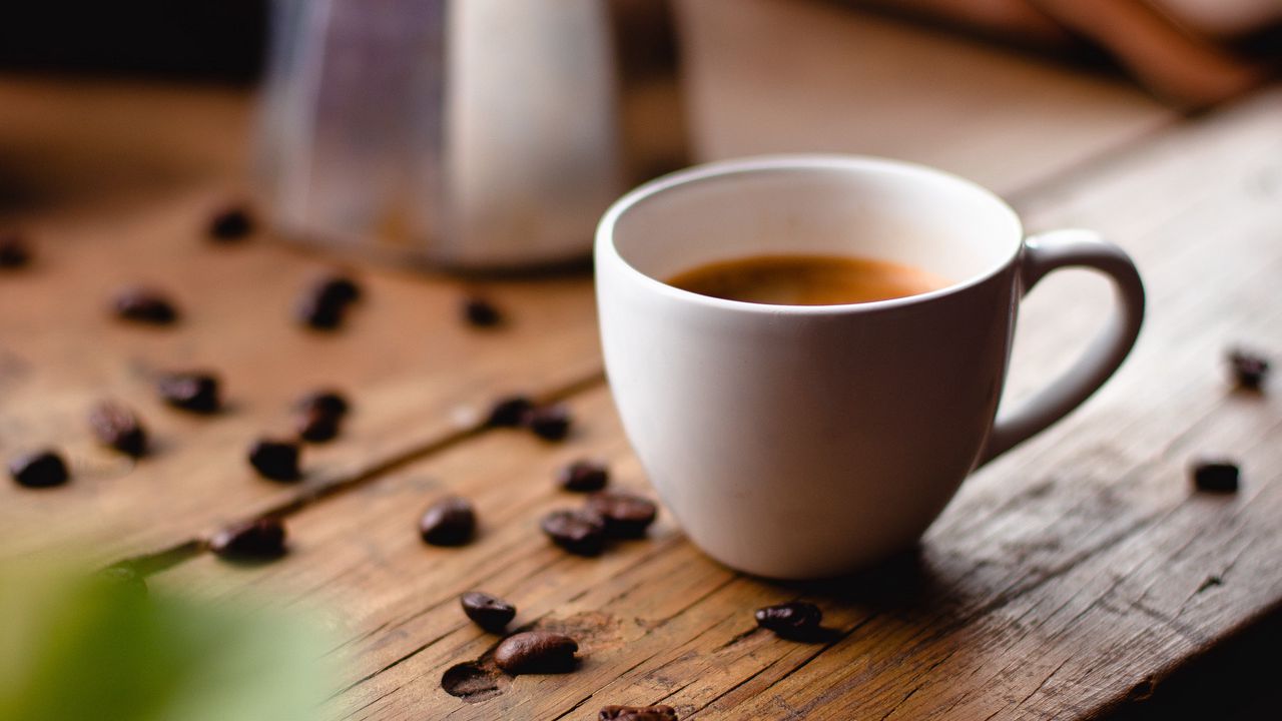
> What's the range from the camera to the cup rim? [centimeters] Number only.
28
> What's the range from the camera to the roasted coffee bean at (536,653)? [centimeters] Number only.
25
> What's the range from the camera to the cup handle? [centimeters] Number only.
27
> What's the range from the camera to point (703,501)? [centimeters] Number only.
26
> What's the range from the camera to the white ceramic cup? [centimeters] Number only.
24
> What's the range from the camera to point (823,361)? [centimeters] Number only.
24
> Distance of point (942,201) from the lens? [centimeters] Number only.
28
